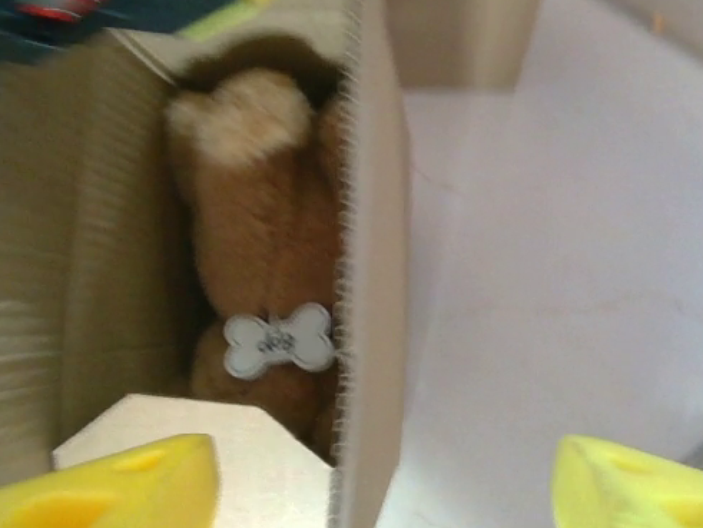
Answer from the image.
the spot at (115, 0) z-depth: 17.0 centimeters.
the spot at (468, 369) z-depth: 41.4 centimeters.
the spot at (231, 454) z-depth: 21.8 centimeters.
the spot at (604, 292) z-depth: 43.5 centimeters.
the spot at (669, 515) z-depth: 6.9 centimeters.
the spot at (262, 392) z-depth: 28.3 centimeters.
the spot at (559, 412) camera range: 39.6 centimeters.
